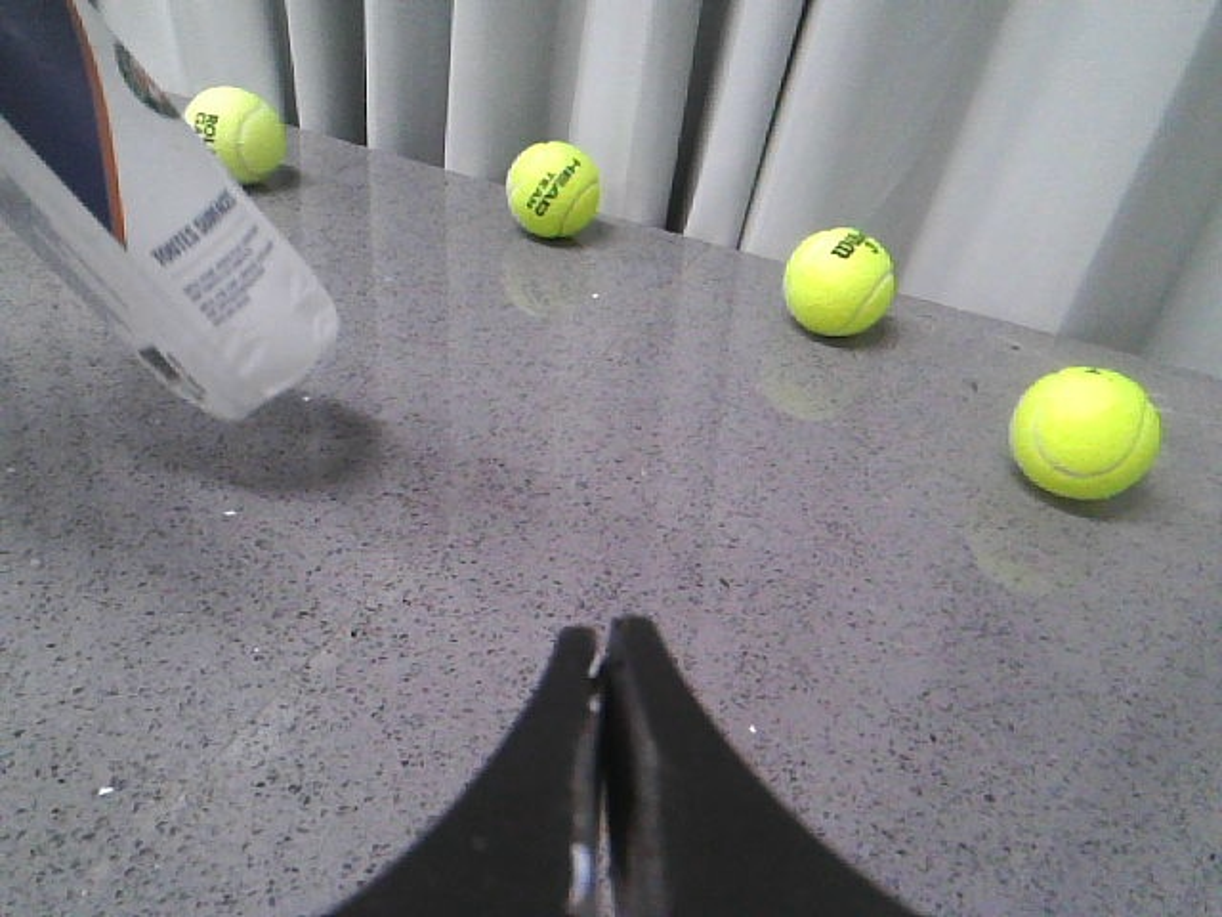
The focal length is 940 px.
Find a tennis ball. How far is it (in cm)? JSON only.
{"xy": [1083, 425], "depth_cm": 44.6}
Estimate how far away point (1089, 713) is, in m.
0.36
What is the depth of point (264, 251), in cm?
35.7
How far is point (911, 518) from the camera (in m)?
0.45
